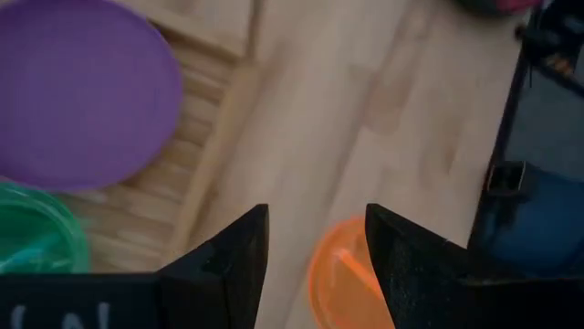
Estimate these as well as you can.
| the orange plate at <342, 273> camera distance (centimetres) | 36 |
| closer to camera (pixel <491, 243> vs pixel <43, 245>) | pixel <43, 245> |
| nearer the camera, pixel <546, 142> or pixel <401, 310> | pixel <401, 310> |
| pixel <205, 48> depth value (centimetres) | 34 |
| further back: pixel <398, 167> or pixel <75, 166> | pixel <398, 167> |
